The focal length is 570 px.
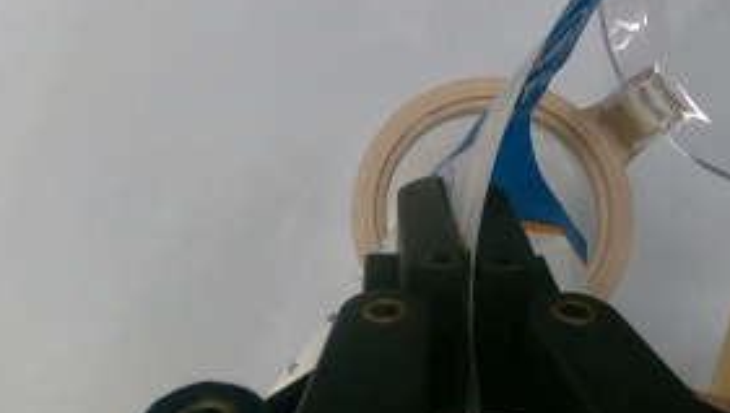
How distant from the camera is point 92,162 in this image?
263 millimetres

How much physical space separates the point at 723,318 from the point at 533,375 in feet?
0.695

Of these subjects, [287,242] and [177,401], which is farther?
[287,242]

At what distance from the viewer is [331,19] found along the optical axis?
26.8cm

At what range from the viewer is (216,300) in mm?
249

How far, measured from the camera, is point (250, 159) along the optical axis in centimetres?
25.9

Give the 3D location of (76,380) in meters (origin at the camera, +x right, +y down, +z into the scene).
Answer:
(-0.123, 0.075, 0.246)

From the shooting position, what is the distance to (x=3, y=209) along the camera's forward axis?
0.858 feet

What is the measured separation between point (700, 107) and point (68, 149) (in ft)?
0.824

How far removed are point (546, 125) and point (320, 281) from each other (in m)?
0.126

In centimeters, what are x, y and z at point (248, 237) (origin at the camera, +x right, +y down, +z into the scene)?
(-5.1, 1.4, 25.3)

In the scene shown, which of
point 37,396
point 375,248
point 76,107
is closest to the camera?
point 375,248

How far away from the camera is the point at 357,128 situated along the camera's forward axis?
0.259m

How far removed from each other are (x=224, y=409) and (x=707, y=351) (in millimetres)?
240

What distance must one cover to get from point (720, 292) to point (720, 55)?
11.0 cm

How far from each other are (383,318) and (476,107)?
0.098 meters

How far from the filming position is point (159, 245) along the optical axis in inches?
10.02

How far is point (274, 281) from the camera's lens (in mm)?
249

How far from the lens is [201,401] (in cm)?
6.5

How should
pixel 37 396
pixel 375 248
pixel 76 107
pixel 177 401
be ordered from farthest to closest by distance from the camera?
pixel 76 107, pixel 37 396, pixel 375 248, pixel 177 401

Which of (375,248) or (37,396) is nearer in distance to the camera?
(375,248)

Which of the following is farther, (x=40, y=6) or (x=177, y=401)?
(x=40, y=6)

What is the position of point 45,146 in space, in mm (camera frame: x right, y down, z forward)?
(-142, -26, 266)
